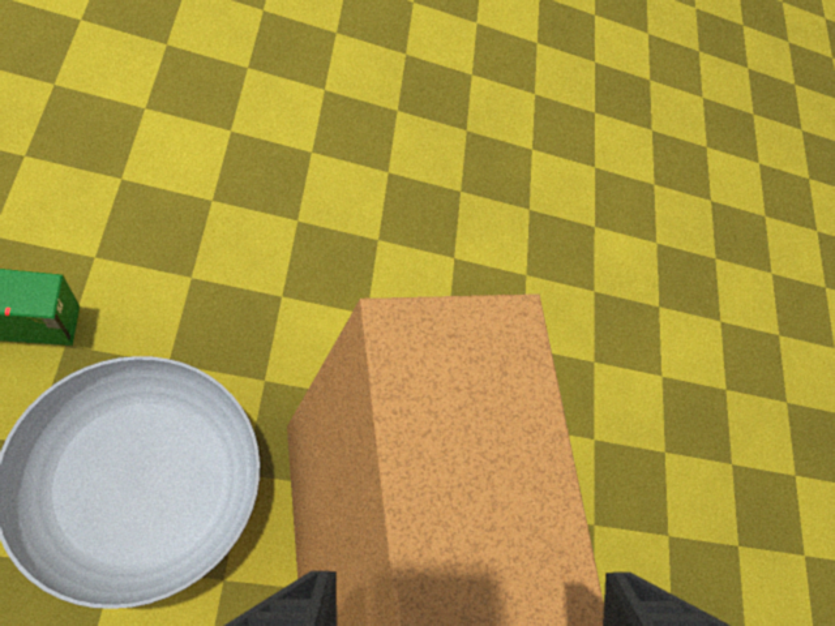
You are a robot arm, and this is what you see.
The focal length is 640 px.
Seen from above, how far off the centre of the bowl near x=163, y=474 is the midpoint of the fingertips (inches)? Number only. 3.8
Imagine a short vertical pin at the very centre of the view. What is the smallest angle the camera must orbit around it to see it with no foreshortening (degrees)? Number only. 64
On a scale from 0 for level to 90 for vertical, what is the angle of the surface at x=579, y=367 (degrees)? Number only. 0
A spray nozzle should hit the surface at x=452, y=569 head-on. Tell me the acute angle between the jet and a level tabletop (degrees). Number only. 90
